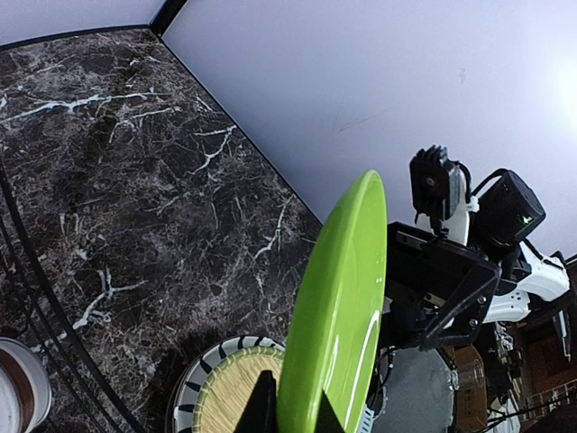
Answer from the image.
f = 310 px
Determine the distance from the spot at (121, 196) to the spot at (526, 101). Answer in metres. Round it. 0.67
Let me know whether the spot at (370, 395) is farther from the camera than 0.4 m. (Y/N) Y.
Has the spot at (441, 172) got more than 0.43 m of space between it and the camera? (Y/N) N.
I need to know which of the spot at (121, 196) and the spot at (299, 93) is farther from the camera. spot at (299, 93)
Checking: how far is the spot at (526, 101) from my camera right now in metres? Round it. 0.41
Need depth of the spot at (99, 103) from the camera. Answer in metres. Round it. 0.37
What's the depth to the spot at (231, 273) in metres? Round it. 0.41
